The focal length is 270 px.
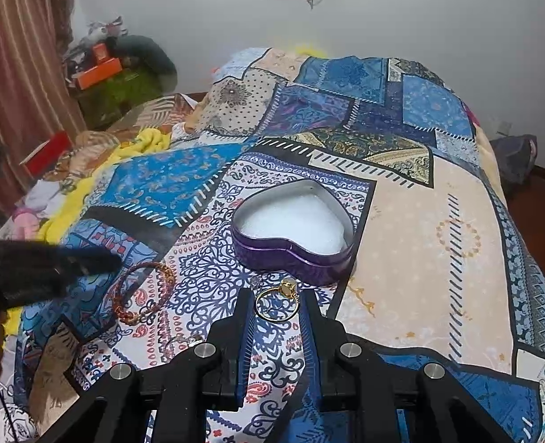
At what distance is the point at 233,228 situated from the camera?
0.703 feet

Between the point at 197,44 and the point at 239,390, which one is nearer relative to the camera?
the point at 239,390

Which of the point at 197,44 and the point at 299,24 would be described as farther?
the point at 197,44

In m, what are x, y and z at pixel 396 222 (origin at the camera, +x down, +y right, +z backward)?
(0.000, 0.129, -0.265)

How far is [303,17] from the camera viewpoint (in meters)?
1.170

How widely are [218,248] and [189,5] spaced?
1.739 metres

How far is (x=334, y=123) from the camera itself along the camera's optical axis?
0.514 meters

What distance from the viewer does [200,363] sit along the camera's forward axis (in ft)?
0.230

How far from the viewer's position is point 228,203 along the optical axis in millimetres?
303

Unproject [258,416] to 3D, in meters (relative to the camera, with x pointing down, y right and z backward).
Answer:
(0.112, -0.008, -0.130)

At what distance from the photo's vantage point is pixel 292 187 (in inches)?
10.24

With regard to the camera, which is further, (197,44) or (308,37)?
(197,44)

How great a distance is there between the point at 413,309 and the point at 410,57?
58.08 inches

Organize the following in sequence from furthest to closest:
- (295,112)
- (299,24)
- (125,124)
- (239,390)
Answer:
(299,24), (125,124), (295,112), (239,390)

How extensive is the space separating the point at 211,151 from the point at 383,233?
0.874 ft

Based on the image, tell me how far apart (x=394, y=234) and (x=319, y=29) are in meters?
1.413

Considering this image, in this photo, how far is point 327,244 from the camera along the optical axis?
0.719 feet

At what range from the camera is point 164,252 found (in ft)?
0.841

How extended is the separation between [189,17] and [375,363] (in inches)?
73.90

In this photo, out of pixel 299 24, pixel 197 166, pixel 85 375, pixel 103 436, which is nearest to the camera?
pixel 103 436

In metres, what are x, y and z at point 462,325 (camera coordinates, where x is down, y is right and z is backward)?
(0.082, 0.153, -0.171)

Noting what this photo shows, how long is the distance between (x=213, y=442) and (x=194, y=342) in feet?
0.260

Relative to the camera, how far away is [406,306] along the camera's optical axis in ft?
0.625
